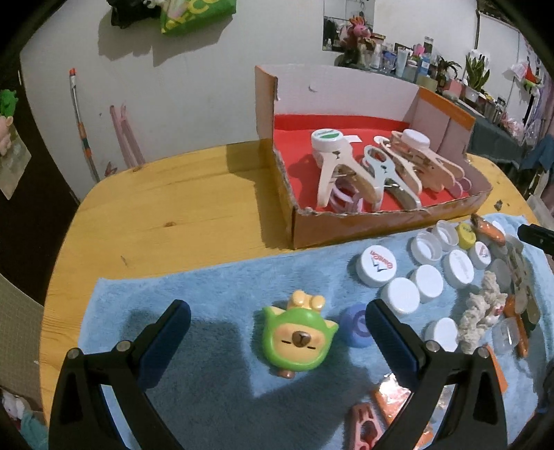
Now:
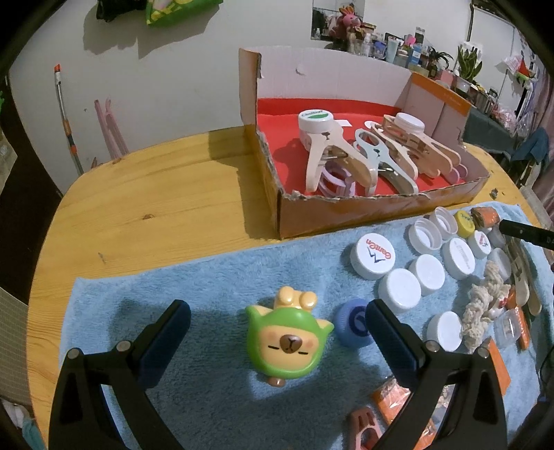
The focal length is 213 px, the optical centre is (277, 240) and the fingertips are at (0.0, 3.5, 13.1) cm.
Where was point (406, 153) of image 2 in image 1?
[411, 169]
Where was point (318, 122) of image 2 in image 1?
[329, 142]
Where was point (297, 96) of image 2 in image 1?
[310, 112]
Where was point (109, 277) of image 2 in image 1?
[132, 278]
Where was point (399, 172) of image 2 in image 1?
[404, 188]
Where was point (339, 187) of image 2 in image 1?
[347, 203]
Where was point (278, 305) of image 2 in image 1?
[291, 306]
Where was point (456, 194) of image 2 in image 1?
[459, 208]
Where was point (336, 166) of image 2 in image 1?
[345, 182]
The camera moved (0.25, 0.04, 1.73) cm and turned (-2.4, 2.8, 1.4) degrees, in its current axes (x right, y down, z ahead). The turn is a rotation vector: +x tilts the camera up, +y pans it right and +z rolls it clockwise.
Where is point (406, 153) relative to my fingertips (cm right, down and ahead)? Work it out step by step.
In image 1: (411, 169)
Lens distortion: too large to triangulate
Depth by eye ≈ 19.5 cm
Right of the camera ≈ 14.7 cm
Down from the camera ≈ -9.9 cm
Offset = (right, down, depth) - fingertips = (14.7, -9.9, 19.5) - (0.0, 3.5, 13.1) = (14.7, -13.4, 6.4) cm
Between the fingers? no
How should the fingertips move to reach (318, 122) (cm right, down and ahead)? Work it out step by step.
In image 1: (329, 142)
Lens distortion: too large to triangulate
Depth by eye ≈ 15.6 cm
Right of the camera ≈ 3.4 cm
Down from the camera ≈ -9.8 cm
Offset = (right, down, depth) - fingertips = (3.4, -9.8, 15.6) - (0.0, 3.5, 13.1) = (3.4, -13.3, 2.5) cm
Between the fingers? no
